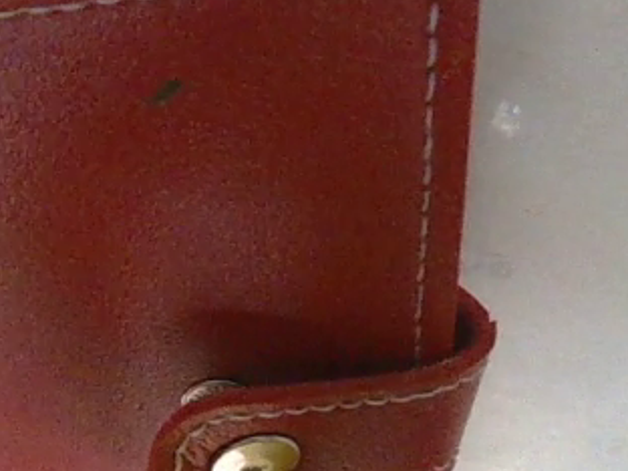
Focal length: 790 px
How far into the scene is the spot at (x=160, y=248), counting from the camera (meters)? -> about 0.074 meters
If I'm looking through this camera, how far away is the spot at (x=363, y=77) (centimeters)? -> about 6.4 centimeters
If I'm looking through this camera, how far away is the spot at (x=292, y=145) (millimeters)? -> about 68 millimeters
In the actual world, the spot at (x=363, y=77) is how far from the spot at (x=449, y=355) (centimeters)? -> about 3.4 centimeters
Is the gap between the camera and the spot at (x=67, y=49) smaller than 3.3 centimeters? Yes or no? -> no
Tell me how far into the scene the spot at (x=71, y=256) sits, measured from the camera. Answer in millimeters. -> about 74 millimeters
